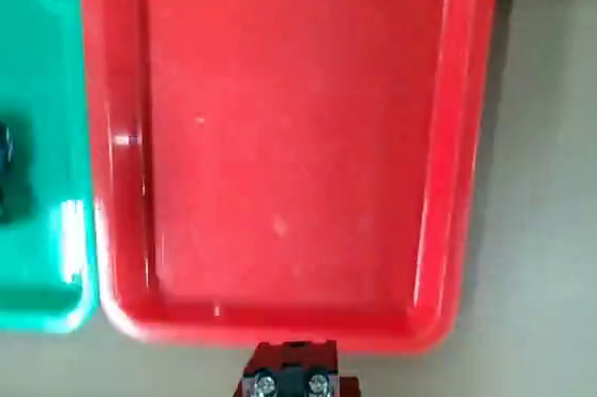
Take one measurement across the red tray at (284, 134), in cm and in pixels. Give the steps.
Actual size ≈ 26.0 cm
Edges: (94, 170), (472, 170)
Size in pixels = 472 - 94 = 378 px
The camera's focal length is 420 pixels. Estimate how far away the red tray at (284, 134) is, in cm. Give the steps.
Distance = focal length * actual size / size in pixels = 420 * 26.0 / 378 = 28.9 cm
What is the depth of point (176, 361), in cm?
34.5
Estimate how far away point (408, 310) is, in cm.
32.7
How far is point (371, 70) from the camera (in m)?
0.296
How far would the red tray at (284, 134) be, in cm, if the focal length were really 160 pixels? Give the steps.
Distance = focal length * actual size / size in pixels = 160 * 26.0 / 378 = 11.0 cm
